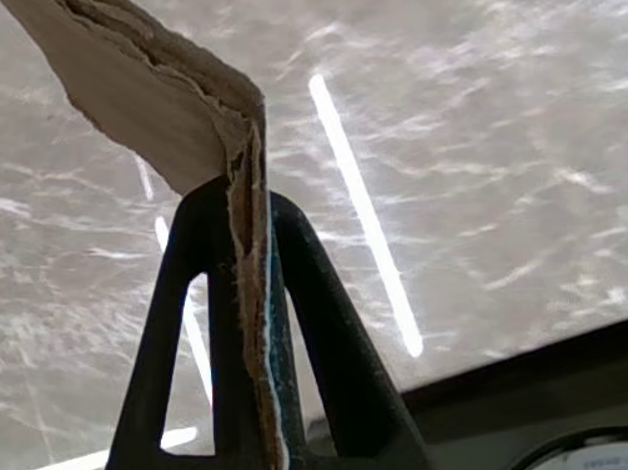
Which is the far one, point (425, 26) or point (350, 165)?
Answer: Point (425, 26)
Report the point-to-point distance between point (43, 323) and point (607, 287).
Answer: 403 mm
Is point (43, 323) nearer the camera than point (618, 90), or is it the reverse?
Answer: Point (43, 323)
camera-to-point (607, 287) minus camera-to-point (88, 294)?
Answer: 233 mm
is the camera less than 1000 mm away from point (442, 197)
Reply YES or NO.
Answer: YES
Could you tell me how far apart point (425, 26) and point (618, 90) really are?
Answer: 207 mm
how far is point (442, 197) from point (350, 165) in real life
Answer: 71 mm
